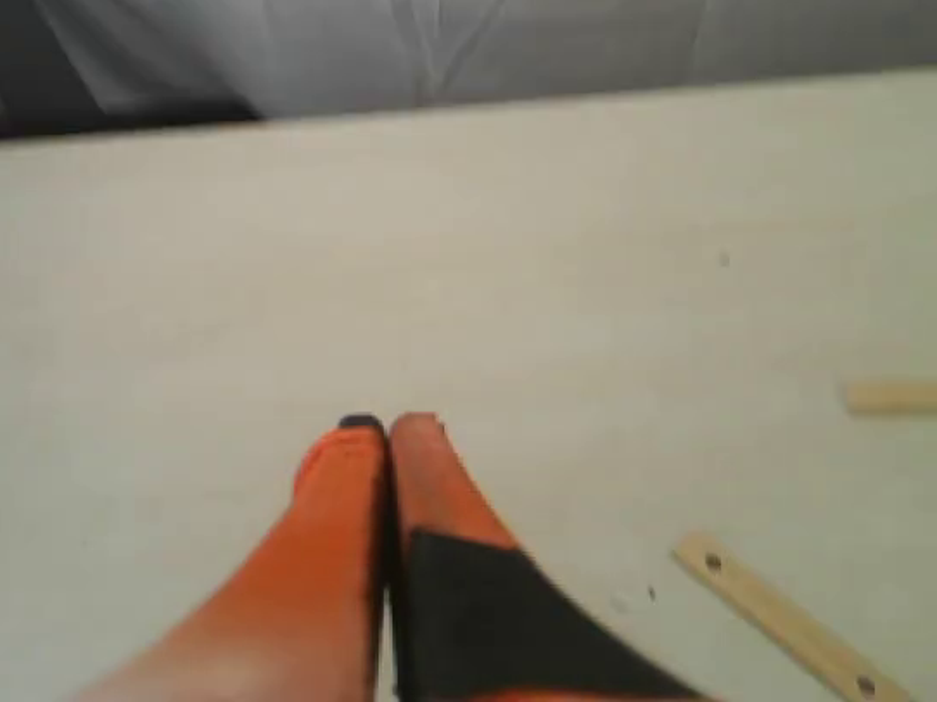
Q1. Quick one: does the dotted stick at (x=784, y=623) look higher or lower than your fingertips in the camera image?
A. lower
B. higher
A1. A. lower

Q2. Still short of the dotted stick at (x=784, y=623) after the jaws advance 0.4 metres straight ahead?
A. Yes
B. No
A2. B. No

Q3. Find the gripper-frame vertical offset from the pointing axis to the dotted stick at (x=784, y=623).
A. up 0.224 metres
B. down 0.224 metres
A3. B. down 0.224 metres

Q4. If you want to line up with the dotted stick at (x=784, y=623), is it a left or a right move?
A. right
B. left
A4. A. right

